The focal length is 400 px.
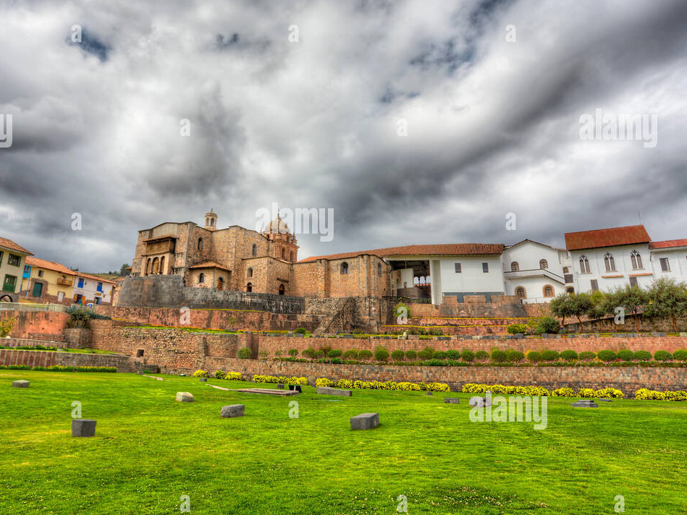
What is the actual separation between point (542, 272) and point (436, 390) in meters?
32.1

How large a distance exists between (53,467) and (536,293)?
50.7 m

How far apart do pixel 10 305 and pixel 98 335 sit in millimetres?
6540

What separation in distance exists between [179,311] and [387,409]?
99.1 feet

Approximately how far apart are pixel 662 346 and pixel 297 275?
129 feet

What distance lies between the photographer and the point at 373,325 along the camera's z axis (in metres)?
43.7

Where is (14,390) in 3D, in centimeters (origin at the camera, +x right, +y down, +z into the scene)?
(-1064, 434, 1159)

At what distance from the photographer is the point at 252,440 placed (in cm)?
827

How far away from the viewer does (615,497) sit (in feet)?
18.0

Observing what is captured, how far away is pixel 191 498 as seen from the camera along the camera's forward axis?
4.78 meters

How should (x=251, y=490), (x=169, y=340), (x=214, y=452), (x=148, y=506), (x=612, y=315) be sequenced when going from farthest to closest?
(x=612, y=315), (x=169, y=340), (x=214, y=452), (x=251, y=490), (x=148, y=506)

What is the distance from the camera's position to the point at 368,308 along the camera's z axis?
151ft

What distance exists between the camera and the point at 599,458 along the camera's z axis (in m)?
7.64

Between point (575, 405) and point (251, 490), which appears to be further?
point (575, 405)

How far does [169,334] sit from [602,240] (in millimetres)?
46908

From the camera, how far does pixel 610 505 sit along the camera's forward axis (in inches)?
205

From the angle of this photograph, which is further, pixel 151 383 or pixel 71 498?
pixel 151 383

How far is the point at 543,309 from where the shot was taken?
147 ft

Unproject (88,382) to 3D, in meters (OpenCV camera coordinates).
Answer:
(-10.80, 5.34, 15.59)

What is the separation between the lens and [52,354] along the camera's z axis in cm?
1940

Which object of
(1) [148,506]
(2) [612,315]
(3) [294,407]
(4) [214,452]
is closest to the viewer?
(1) [148,506]

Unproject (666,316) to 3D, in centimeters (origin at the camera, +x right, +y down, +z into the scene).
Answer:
(2377, 445, 3306)
